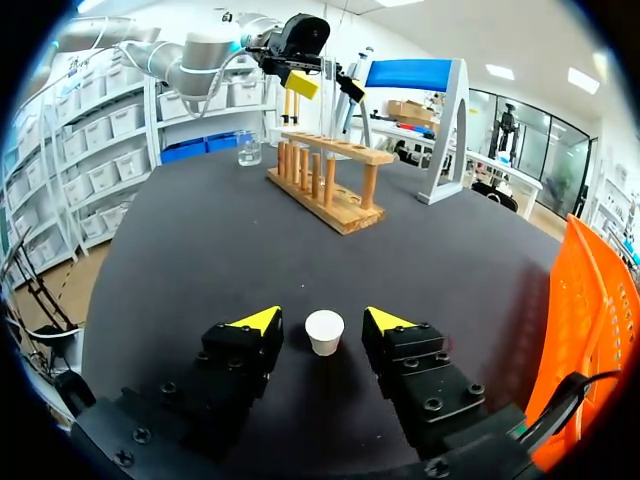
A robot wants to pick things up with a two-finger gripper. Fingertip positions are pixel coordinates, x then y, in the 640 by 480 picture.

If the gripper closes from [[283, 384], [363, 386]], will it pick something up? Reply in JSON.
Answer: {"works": false, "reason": "misses"}

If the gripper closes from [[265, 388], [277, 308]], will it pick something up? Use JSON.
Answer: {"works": false, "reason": "misses"}

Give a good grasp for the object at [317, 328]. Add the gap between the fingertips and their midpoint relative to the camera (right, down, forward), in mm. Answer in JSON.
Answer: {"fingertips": [[288, 338], [358, 342]], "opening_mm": 43, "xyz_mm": [-1, 65, 116]}

